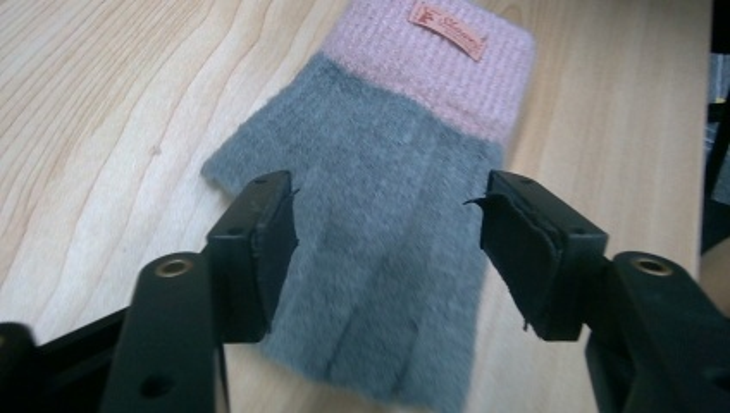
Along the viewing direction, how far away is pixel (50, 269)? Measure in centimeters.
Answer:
It's roughly 12.9 cm from the lens.
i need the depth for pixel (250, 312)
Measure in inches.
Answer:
Roughly 3.0 in from the viewpoint.
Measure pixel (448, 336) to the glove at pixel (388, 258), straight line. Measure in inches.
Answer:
Around 1.3 in, point to point.
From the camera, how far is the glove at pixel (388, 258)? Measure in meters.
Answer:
The camera is 0.134 m from the glove at pixel (388, 258).
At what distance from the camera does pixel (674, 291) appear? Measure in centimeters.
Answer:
Roughly 6.4 cm.
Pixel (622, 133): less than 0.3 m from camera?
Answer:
Yes
